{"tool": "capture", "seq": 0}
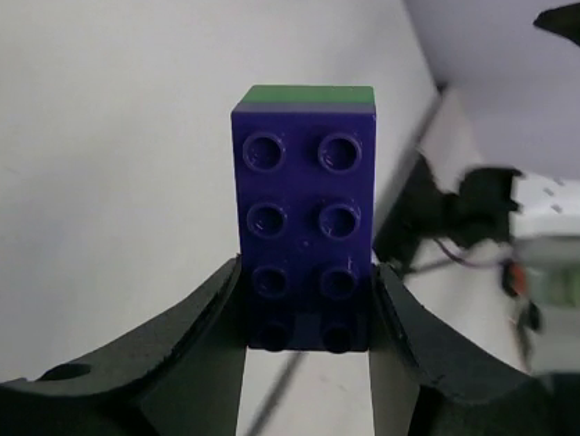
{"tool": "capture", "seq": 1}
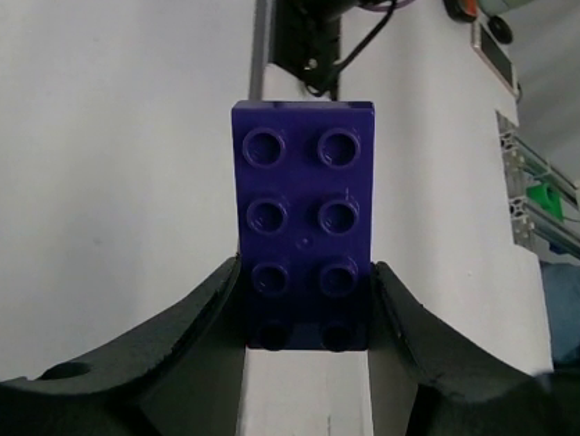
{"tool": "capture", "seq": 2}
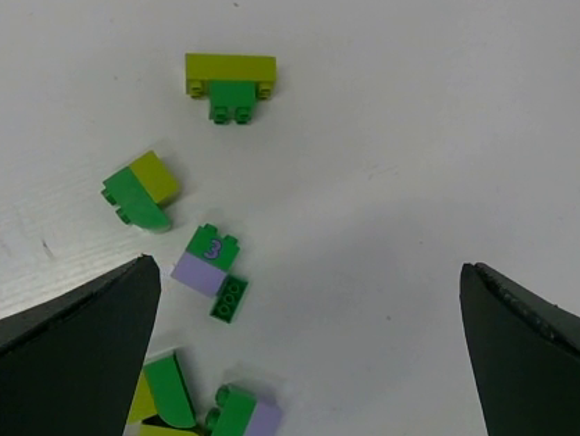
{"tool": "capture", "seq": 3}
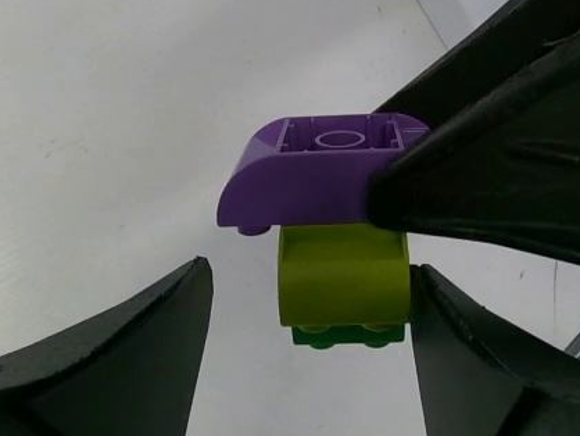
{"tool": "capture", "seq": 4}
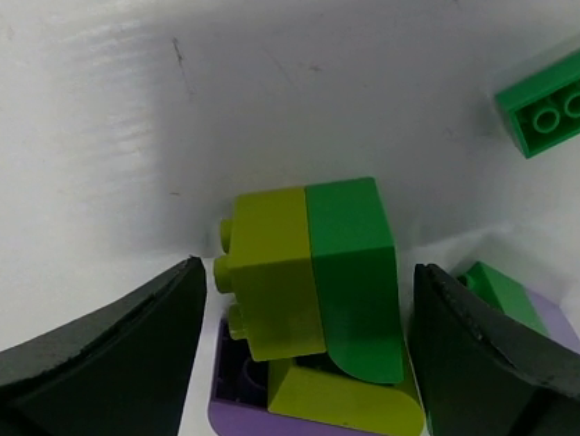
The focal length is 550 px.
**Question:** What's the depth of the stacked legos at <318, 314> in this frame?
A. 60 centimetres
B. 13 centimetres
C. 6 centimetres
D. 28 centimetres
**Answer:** B

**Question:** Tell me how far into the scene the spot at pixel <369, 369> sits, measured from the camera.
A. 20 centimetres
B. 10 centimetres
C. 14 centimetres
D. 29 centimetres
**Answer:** C

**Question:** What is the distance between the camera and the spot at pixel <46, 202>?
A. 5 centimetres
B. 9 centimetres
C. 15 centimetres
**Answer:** C

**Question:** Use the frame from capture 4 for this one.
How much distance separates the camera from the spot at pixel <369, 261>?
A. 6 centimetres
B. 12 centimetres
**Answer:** B

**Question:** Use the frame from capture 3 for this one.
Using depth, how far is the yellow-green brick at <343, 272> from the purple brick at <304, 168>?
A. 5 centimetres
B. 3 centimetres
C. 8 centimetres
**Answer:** B

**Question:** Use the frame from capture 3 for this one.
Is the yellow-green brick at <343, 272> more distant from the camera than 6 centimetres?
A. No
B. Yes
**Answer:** B

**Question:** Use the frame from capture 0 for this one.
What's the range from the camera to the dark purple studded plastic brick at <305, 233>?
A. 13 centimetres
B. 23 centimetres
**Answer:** A

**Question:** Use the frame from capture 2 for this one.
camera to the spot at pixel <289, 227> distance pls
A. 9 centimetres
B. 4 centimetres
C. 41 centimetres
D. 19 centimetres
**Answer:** C

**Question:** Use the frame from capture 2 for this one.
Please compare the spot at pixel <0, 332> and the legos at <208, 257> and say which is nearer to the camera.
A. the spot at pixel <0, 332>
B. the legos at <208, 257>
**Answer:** A

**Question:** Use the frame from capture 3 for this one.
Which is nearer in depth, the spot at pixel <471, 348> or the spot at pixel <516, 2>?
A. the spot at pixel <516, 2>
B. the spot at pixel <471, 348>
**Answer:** B

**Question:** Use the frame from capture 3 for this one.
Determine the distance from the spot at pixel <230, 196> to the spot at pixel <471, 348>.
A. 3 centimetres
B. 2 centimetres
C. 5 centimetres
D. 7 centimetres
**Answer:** D

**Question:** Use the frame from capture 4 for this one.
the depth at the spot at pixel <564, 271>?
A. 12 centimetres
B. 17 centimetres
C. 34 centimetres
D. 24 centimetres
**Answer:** B

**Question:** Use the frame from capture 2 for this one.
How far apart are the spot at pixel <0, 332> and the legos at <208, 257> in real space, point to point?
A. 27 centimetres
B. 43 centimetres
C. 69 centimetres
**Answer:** A

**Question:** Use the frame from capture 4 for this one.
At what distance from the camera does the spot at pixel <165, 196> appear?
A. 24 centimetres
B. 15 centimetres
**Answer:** B

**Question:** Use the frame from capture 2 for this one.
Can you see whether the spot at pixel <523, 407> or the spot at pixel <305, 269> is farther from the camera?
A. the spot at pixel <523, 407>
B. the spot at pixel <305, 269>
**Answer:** B

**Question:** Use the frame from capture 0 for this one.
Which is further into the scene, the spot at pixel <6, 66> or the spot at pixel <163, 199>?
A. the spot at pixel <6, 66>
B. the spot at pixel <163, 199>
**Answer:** B

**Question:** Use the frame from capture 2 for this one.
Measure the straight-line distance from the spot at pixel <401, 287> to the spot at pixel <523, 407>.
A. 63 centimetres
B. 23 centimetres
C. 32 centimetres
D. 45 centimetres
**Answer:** C

